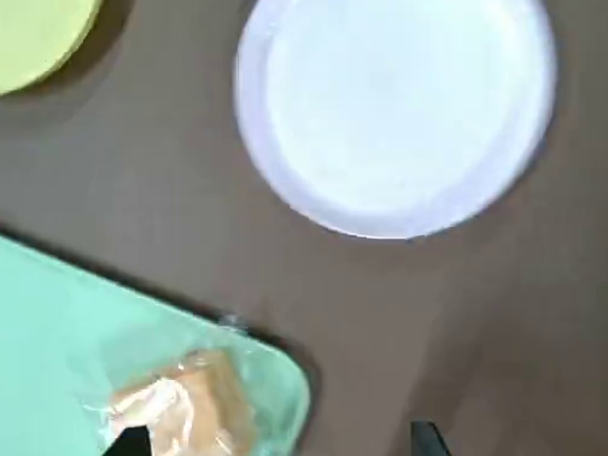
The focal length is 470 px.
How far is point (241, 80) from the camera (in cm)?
29.1
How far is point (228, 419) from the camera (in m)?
0.296
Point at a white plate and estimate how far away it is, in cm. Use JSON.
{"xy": [393, 95], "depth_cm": 29.3}
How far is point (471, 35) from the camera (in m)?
0.282
